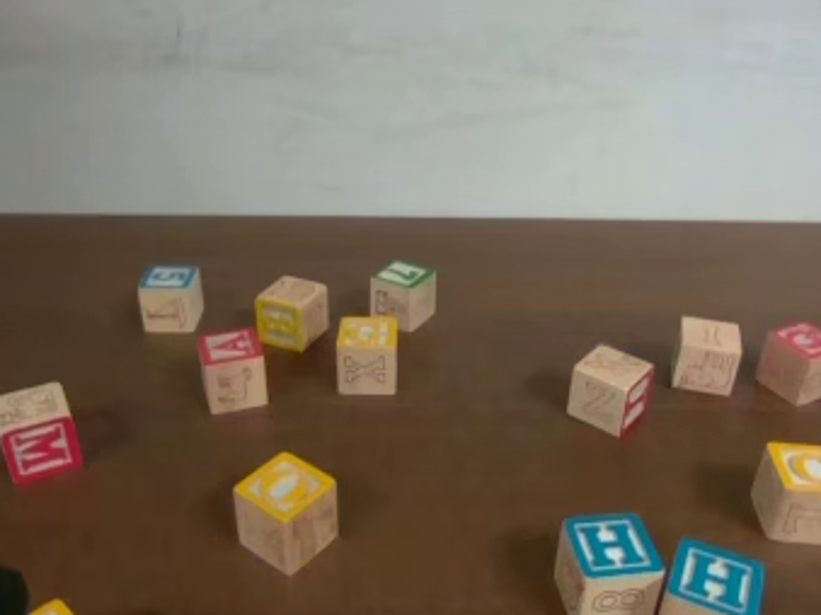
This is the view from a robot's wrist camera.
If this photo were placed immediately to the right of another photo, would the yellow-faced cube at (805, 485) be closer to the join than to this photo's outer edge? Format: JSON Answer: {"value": "no"}
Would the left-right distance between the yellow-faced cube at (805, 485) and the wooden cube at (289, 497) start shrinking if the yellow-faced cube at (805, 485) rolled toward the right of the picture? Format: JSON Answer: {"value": "no"}
